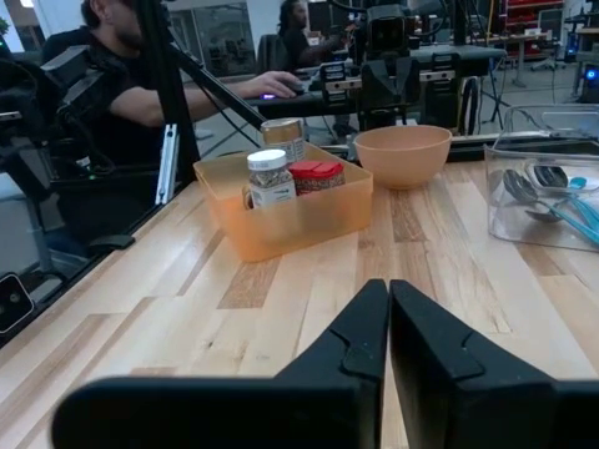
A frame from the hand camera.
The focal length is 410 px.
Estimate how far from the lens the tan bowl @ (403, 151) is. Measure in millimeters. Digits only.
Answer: 565
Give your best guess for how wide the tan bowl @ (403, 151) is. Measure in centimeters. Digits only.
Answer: 13
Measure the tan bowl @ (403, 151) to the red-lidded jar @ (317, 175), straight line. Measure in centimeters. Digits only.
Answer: 15
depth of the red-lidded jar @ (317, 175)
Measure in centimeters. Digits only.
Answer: 48
